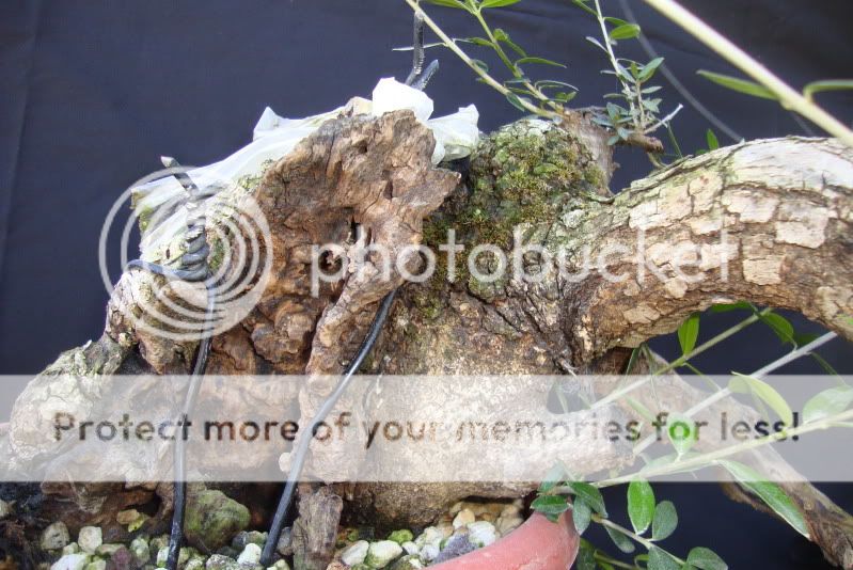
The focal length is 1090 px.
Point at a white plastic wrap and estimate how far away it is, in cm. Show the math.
Pixel: (284, 142)
Endpoints: (137, 209), (473, 107)
Apparent size = √((473 − 137)² + (209 − 107)²) = 351 px
Actual size ≈ 12.0 cm
Depth = focal length × actual size ÷ apparent size = 1090 × 12.0 ÷ 351 = 37.3 cm
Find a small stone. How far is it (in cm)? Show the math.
Pixel: (214, 519)
Endpoints: (184, 526), (248, 511)
Apparent size = √((248 − 184)² + (526 − 511)²) = 66 px
Actual size ≈ 2.1 cm
Depth = focal length × actual size ÷ apparent size = 1090 × 2.1 ÷ 66 = 34.7 cm
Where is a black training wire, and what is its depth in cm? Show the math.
Pixel: (367, 343)
Endpoints: (265, 565), (423, 22)
Apparent size = √((423 − 265)² + (565 − 22)²) = 566 px
Actual size ≈ 17.5 cm
Depth = focal length × actual size ÷ apparent size = 1090 × 17.5 ÷ 566 = 33.7 cm
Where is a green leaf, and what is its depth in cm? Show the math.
Pixel: (768, 494)
Endpoints: (720, 461), (808, 535)
Apparent size = √((808 − 720)² + (535 − 461)²) = 115 px
Actual size ≈ 3.3 cm
Depth = focal length × actual size ÷ apparent size = 1090 × 3.3 ÷ 115 = 31.3 cm
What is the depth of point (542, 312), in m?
0.350
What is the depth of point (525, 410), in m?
0.352
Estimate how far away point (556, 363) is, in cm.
35.8
